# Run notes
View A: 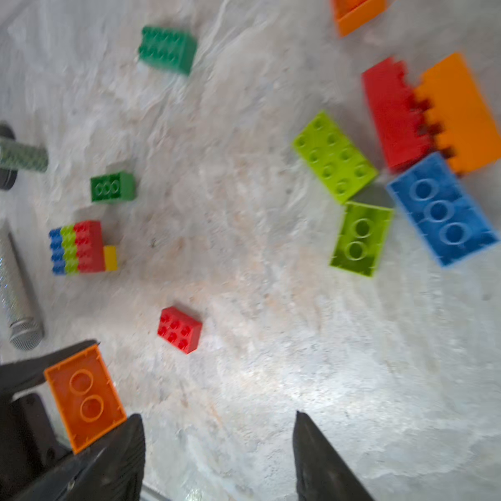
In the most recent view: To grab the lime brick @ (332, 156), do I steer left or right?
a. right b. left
a
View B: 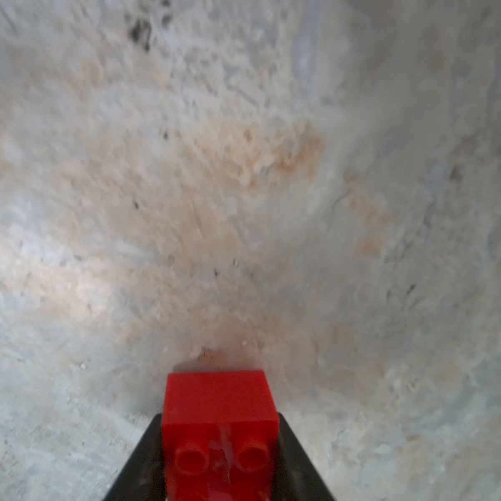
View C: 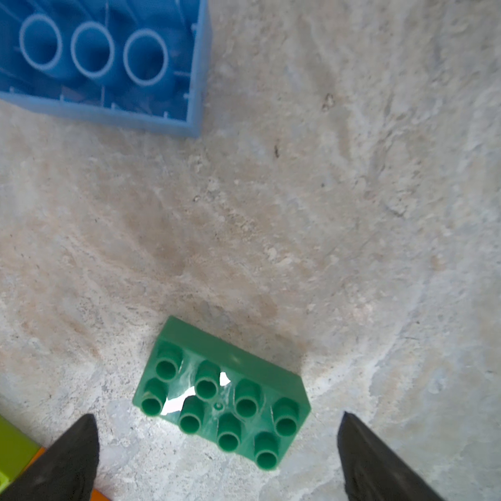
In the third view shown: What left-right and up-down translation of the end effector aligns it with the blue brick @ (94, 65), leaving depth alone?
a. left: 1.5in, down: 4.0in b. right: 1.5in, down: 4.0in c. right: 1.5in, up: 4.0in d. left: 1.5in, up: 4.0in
d
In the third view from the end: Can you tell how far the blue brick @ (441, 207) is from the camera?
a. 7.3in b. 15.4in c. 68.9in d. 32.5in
a
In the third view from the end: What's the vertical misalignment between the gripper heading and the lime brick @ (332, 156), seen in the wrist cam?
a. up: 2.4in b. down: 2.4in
a
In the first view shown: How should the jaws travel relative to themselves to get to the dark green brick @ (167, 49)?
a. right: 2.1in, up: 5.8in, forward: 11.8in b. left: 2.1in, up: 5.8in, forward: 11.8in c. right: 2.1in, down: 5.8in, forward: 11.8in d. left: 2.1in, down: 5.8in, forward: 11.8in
b
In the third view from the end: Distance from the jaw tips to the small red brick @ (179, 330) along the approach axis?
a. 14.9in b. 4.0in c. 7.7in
c
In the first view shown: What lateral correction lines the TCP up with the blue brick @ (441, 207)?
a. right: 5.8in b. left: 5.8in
a
